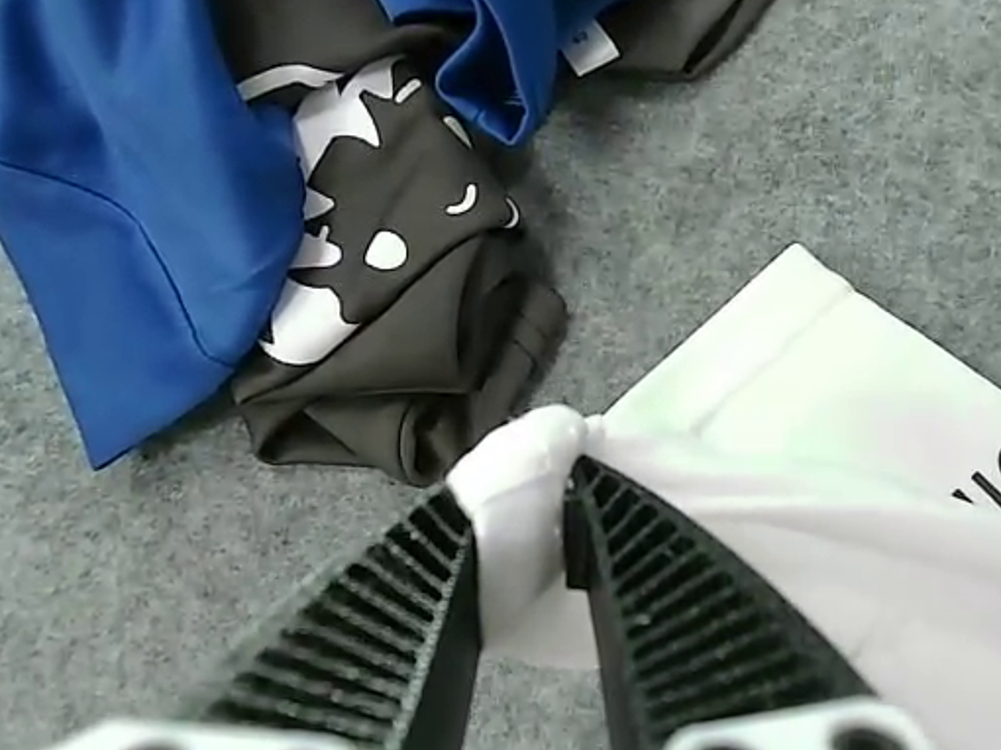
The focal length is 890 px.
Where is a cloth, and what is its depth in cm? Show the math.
Position in the image: (413, 328)
Opposite edges: (380, 12), (406, 481)
Span in pixels = √((406 − 380)² + (481 − 12)²) = 470 px
Real span ≈ 12.2 cm
Distance from the camera = focal length × real span / span in pixels = 890 × 12.2 / 470 = 23.1 cm
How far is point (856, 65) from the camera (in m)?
0.248
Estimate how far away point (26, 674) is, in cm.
25.6
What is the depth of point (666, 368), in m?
0.233
